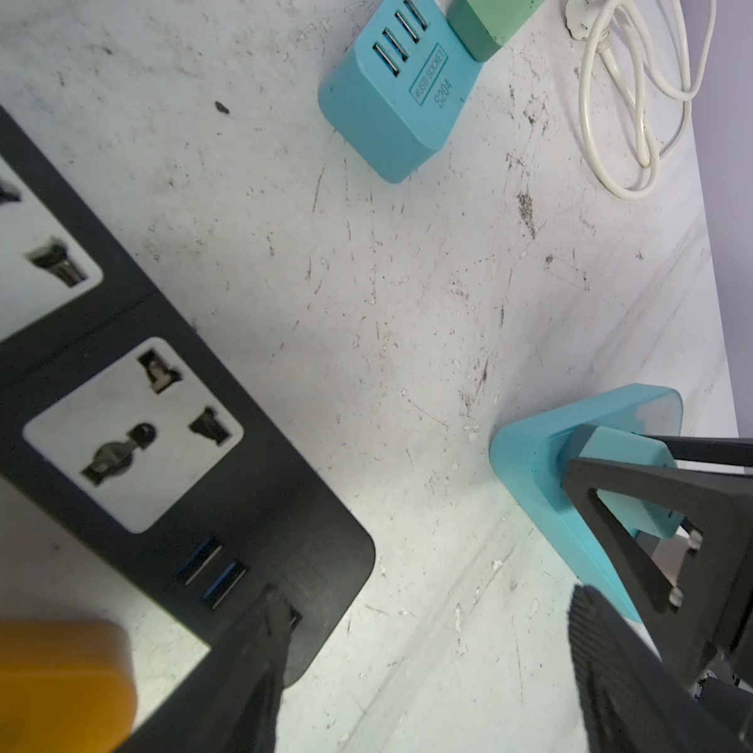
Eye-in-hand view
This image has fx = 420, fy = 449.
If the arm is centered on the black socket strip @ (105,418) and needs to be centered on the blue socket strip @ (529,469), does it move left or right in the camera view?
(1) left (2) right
(2) right
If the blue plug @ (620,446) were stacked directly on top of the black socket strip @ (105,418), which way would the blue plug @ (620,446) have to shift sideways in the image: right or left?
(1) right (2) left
(2) left
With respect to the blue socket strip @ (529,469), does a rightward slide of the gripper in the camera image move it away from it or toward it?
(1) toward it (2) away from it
(1) toward it
